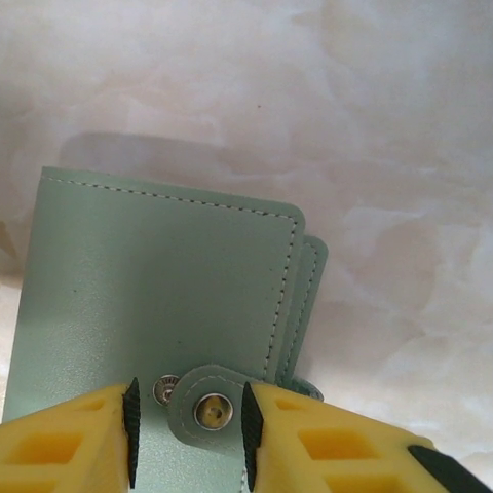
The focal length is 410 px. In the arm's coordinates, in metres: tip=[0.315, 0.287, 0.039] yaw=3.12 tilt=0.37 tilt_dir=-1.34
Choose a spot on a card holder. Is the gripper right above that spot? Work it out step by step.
Card holder: pixel (157, 288)
Where the gripper would land: (193, 391)
Error right in the picture ≈ -0.009 m
Error up in the picture ≈ 0.026 m
Picture right, in the arm's axes = (cos(yaw), sin(yaw)) = (cos(3.12), sin(3.12)) = (-1.000, 0.022)
Picture up, in the arm's axes = (-sin(yaw), cos(yaw)) = (-0.022, -1.000)
Move = error right × picture right + error up × picture up = -0.009 × (-1.000, 0.022) + 0.026 × (-0.022, -1.000) = (0.008, -0.026) m
New position = tip + move = (0.315, 0.287) + (0.008, -0.026) = (0.323, 0.261) m
Length of the move = √(0.008² + (-0.026)²) = 0.027 m
Lined up (within 0.02 m)? 0.027 ≥ 0.02, so no
